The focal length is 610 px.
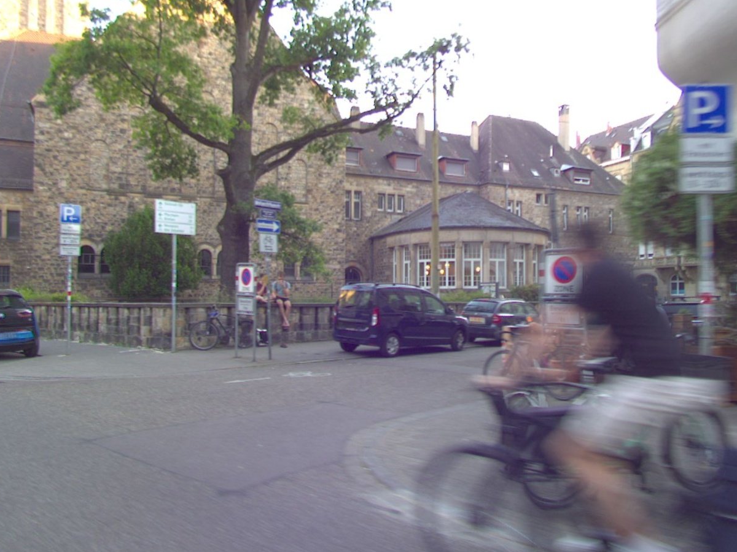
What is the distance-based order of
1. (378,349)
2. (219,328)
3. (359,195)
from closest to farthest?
(219,328) < (378,349) < (359,195)

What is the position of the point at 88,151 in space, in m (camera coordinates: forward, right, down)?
(31.94, -14.24, -6.17)

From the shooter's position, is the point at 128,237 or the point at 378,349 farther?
the point at 128,237

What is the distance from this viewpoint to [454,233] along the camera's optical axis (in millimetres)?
33586

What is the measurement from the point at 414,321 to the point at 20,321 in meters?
9.10

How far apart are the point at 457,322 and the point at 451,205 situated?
20480 mm

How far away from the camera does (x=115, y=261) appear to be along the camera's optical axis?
1201 inches

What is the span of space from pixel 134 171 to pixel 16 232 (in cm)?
689

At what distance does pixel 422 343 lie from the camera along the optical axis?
52.4ft

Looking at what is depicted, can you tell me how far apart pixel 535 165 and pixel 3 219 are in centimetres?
3499

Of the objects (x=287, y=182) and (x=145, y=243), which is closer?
(x=145, y=243)

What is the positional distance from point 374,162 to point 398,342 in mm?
27823

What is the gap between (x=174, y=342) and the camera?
14.8 metres

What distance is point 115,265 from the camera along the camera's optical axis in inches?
1202

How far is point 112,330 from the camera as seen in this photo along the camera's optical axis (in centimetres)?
1657

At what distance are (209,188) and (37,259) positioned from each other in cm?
907

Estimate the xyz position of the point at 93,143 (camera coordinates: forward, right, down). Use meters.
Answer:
(32.00, -14.04, -6.57)

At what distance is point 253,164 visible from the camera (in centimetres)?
2097

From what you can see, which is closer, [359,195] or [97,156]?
[97,156]

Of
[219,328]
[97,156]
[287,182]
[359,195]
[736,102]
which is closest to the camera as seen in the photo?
[736,102]

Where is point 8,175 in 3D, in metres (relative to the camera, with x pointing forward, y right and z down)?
(34.35, -19.57, -5.30)

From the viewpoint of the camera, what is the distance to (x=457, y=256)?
33.6 metres

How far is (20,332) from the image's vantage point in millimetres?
13982
